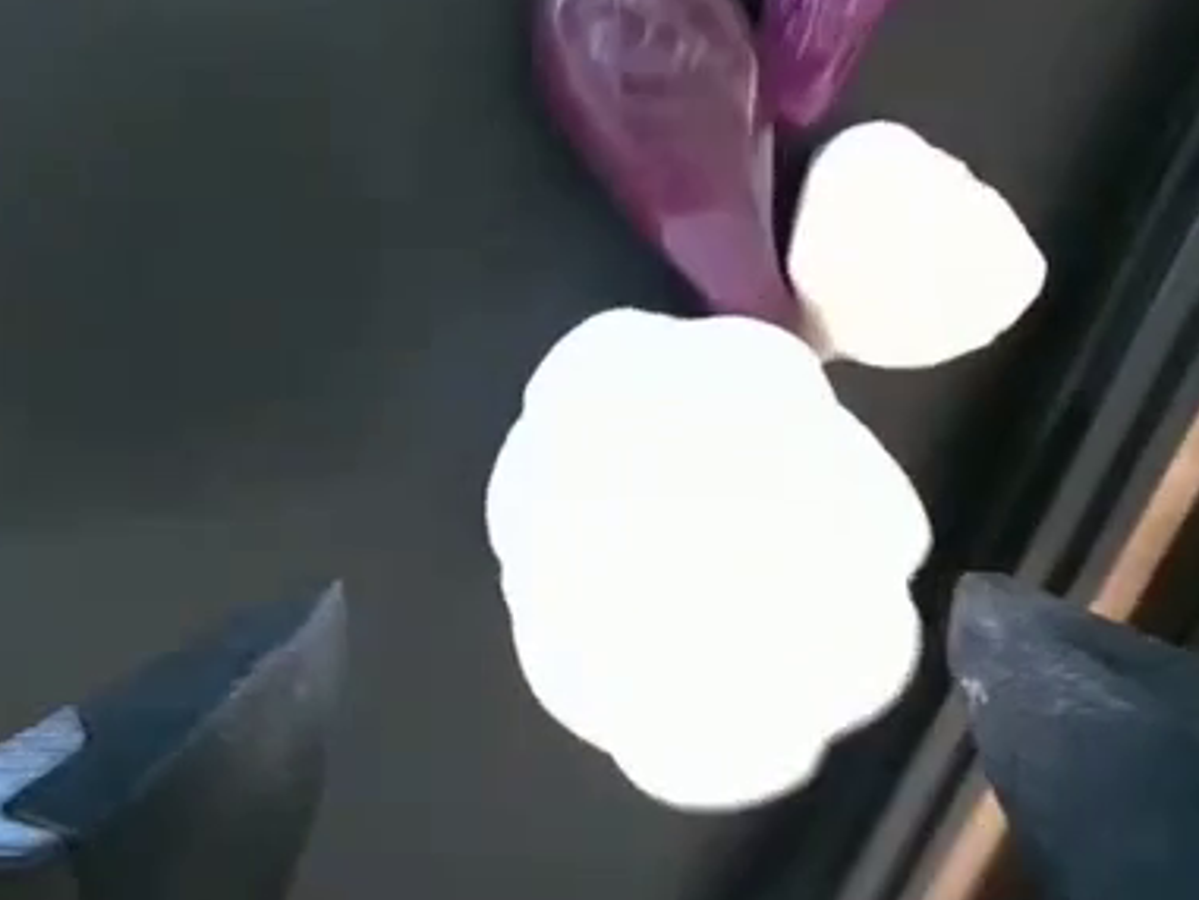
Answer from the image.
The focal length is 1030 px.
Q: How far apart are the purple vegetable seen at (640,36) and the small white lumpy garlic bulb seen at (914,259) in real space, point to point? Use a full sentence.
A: The direct distance between the purple vegetable seen at (640,36) and the small white lumpy garlic bulb seen at (914,259) works out to 5.0 cm.
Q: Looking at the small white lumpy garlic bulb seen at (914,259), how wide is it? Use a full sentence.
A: The width of the small white lumpy garlic bulb seen at (914,259) is 3.5 cm.
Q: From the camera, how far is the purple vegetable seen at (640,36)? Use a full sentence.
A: Measured from the camera, the purple vegetable seen at (640,36) is 13.2 cm away.
